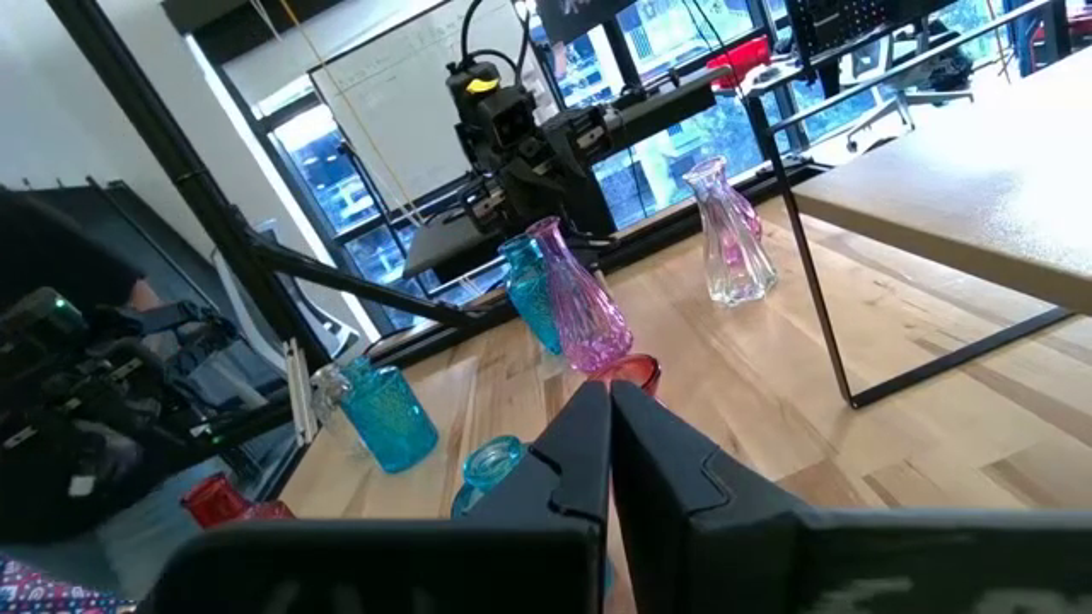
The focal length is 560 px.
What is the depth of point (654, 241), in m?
0.765
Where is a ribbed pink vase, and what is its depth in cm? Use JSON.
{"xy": [598, 338], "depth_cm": 53.3}
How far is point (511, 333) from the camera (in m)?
0.732
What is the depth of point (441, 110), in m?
3.164
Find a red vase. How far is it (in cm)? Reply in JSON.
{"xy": [214, 502], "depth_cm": 33.9}
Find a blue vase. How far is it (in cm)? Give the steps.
Location: (529, 282)
Endpoints: (517, 238), (538, 338)
Apparent size = √((538 − 517)² + (338 − 238)²) = 102 px
Physical size ≈ 10.7 cm
Depth = focal length × physical size / apparent size = 560 × 10.7 / 102 = 58.7 cm
